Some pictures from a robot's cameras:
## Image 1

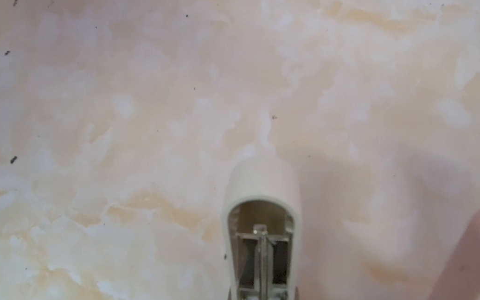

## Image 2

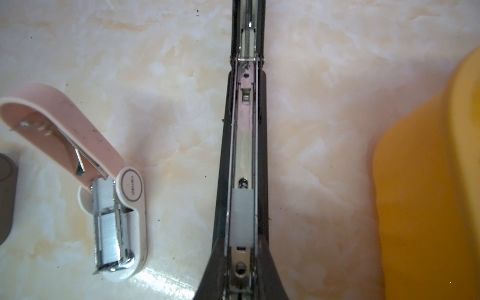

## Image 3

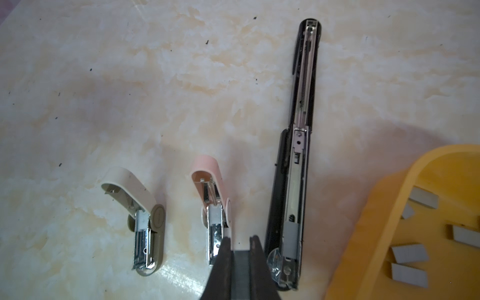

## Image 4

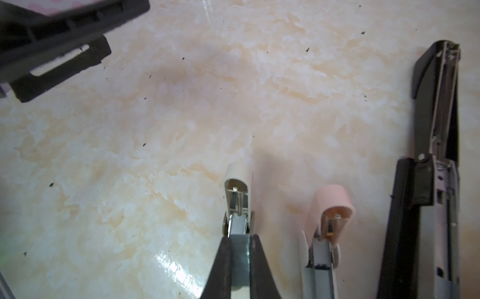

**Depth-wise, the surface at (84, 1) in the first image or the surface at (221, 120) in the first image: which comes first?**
the surface at (221, 120) in the first image

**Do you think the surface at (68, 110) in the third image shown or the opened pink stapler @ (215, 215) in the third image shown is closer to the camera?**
the opened pink stapler @ (215, 215) in the third image shown

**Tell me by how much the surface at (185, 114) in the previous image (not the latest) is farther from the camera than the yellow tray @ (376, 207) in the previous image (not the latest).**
8.8 centimeters

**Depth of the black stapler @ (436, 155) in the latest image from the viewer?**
14.8 centimeters

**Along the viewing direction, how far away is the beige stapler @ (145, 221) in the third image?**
17.4 centimeters

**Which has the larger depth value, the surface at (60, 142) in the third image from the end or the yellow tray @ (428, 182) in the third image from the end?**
the surface at (60, 142) in the third image from the end

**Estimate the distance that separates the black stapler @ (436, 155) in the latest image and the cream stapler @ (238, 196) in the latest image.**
17.9 centimeters

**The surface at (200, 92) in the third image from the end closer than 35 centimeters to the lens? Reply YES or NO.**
YES

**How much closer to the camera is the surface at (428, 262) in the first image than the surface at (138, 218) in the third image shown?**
4.5 centimeters

